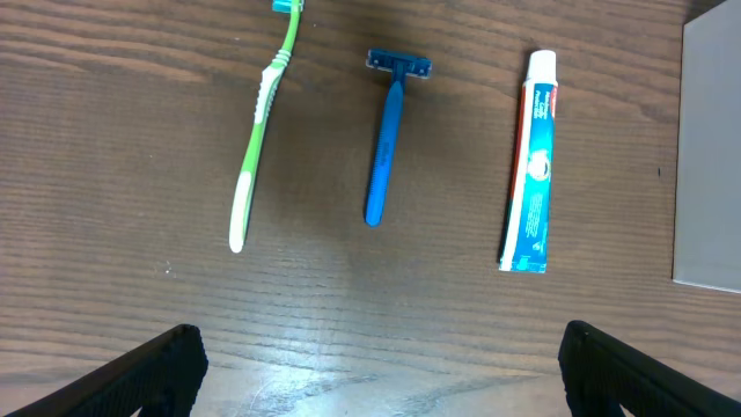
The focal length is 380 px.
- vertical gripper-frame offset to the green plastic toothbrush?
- up by 43 mm
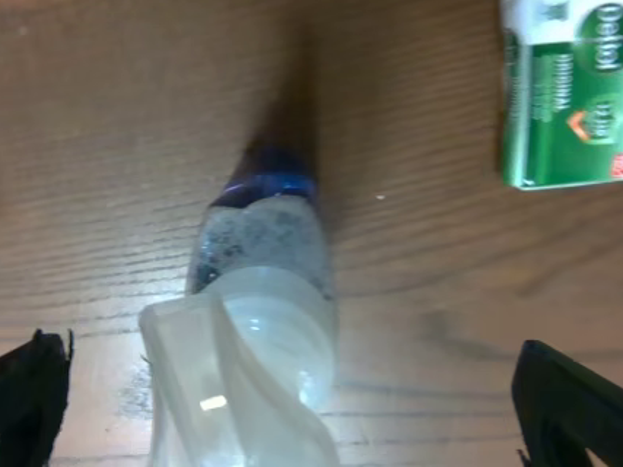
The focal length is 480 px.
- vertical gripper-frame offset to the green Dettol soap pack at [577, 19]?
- up by 59 mm
